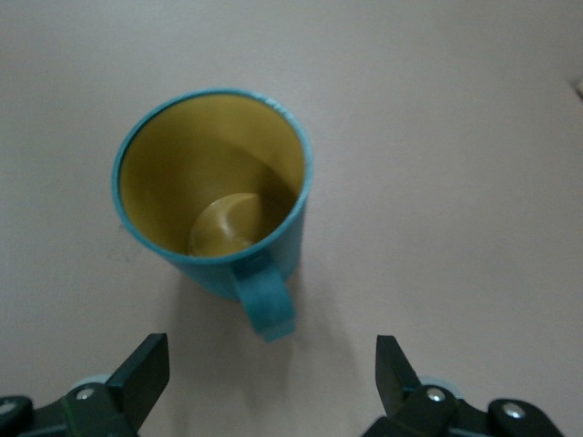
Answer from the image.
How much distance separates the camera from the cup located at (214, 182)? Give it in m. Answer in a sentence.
From where the picture was taken, the cup located at (214, 182) is about 0.225 m away.

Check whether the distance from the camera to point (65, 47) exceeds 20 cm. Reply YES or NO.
YES

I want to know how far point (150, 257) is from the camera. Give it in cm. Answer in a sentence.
The estimated depth of point (150, 257) from the camera is 23.1 cm.

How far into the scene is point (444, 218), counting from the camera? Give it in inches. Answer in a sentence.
Looking through the camera, point (444, 218) is about 9.5 in away.

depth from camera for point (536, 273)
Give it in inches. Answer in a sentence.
Looking through the camera, point (536, 273) is about 8.8 in away.

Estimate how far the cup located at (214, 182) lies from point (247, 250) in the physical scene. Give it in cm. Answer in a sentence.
Between point (247, 250) and the cup located at (214, 182), the distance is 10.4 cm.

